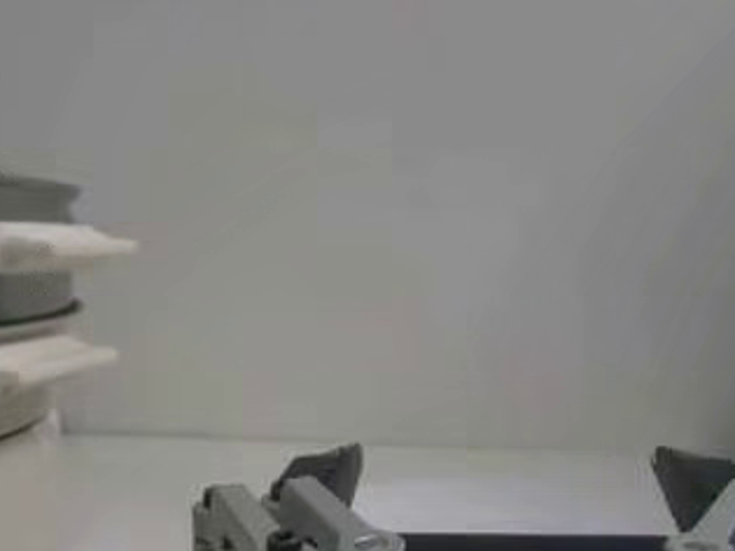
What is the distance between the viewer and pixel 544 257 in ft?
2.374

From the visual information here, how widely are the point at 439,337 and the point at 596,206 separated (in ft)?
0.638

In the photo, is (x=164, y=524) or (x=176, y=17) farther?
(x=176, y=17)

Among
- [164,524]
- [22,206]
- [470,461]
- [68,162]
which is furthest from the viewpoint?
[68,162]

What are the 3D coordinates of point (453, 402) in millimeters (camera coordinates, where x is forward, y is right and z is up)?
(733, 84, -121)

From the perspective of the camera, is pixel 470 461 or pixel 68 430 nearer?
pixel 470 461

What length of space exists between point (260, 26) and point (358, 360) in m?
0.319

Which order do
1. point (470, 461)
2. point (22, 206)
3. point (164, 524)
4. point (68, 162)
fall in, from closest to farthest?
point (22, 206), point (164, 524), point (470, 461), point (68, 162)

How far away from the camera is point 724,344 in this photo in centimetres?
72.3

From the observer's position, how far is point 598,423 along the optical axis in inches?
28.81

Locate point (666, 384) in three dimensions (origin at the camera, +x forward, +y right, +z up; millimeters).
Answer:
(728, 294, -107)

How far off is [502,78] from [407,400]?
0.316 metres

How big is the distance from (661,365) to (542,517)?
0.249 m

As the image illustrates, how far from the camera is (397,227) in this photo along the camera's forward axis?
0.729 m

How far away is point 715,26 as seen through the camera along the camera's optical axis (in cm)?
70.1

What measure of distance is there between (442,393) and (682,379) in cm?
23.8

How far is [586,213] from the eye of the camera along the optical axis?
28.32 inches

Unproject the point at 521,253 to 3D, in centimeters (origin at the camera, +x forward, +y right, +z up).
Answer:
(72.4, 14.8, 2.1)

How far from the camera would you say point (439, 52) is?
718 millimetres

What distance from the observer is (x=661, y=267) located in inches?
28.32

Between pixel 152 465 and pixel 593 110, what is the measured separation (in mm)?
497

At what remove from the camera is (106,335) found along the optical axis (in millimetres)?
747
